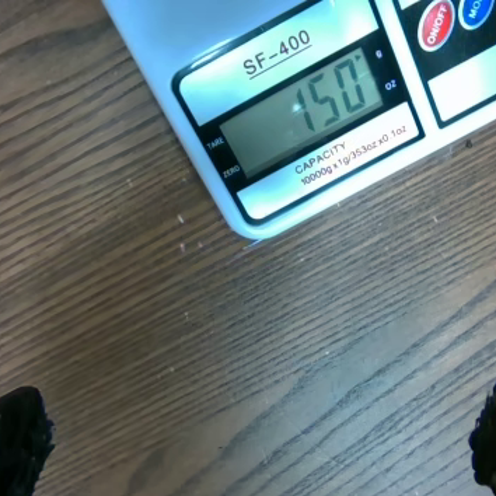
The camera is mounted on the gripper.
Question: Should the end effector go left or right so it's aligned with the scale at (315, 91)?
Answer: Right.

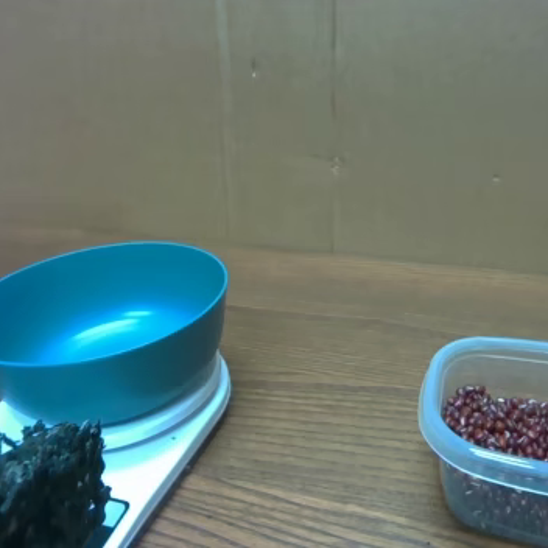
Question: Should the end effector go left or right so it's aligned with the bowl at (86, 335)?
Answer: Left.

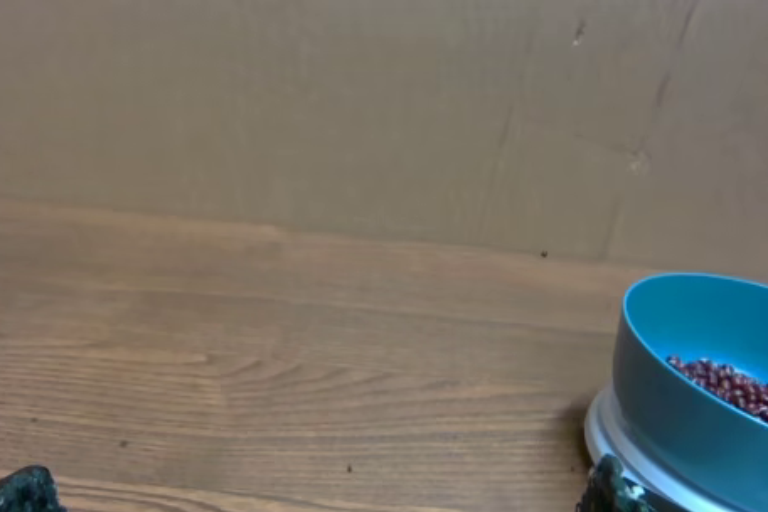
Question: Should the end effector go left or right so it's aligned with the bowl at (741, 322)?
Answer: Right.

